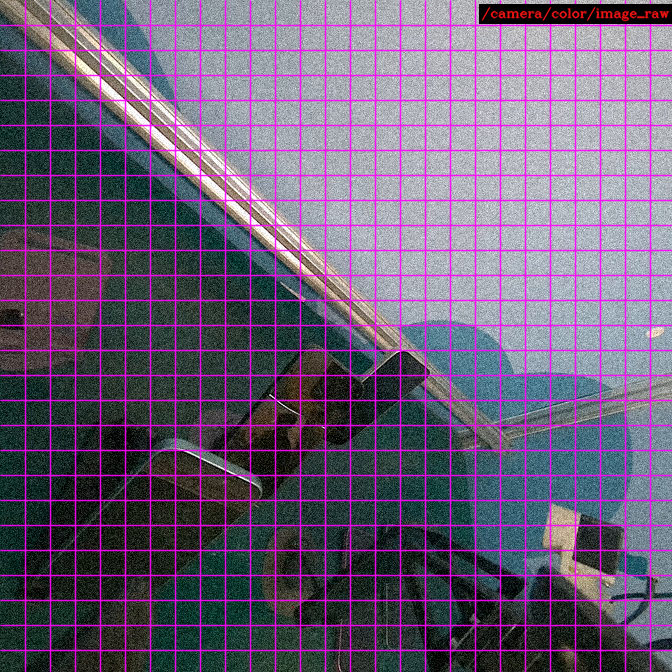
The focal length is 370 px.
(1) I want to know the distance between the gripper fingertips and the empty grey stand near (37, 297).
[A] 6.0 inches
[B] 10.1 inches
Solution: [B]
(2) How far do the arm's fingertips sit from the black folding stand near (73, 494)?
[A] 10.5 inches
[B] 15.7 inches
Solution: [A]
